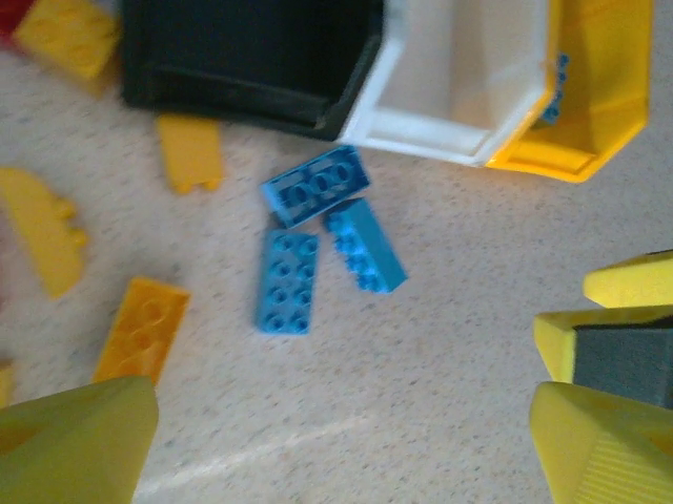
The white bin at pixel x=421, y=138 sits 27.0 cm from the camera.
The range from the camera to the point at x=535, y=71 is 26.3 cm.
The image puts the black bin at pixel x=243, y=100 at a depth of 21.8 cm.
Looking through the camera, the point at x=272, y=275 is about 24.5 cm away.
From the camera, the point at x=584, y=177 is more distant than the point at x=351, y=415 by 5.6 cm.
In this image, the depth of the point at x=328, y=315 is roughly 28.6 cm.
The depth at the point at x=390, y=381 is 31.0 cm.
